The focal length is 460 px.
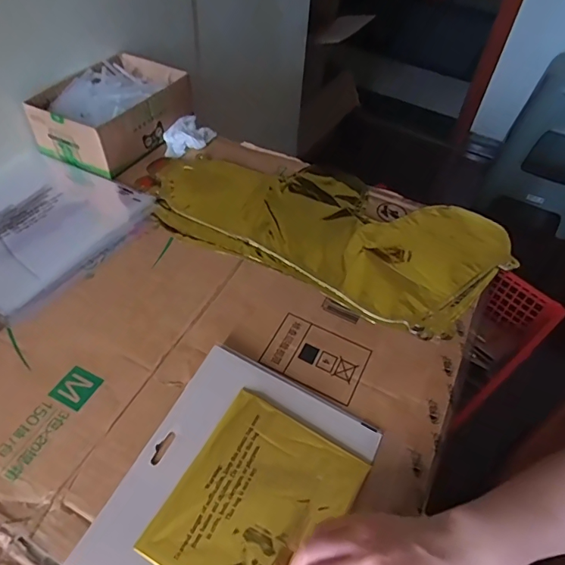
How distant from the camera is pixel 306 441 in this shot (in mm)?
374

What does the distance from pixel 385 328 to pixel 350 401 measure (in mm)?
92

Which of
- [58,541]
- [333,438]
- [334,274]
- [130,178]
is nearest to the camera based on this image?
[58,541]

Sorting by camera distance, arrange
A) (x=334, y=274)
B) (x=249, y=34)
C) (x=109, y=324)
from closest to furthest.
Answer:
1. (x=109, y=324)
2. (x=334, y=274)
3. (x=249, y=34)

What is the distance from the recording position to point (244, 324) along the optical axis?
449 mm

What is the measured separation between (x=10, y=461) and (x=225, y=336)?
196 millimetres

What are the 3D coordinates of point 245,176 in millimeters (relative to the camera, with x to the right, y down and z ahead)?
(-47, -137, 591)

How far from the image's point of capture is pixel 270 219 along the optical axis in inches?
21.05

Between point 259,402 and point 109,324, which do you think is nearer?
point 259,402

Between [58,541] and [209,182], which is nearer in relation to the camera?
[58,541]

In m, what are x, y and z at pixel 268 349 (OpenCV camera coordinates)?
(-0.013, 0.064, 0.434)

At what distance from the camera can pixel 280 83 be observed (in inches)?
55.93

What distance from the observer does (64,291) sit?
1.547ft

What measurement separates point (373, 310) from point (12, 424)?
0.34 meters

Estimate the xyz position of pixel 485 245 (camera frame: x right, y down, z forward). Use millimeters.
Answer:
(244, -44, 551)

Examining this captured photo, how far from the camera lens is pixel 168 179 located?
57.9 cm

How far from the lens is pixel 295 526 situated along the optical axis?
1.093 ft

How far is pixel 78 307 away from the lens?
458mm

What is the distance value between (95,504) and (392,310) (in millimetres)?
316

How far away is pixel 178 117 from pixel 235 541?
1.813 ft

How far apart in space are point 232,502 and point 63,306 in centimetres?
25.8

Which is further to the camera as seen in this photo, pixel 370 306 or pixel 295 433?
pixel 370 306

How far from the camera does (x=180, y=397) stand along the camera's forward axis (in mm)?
393
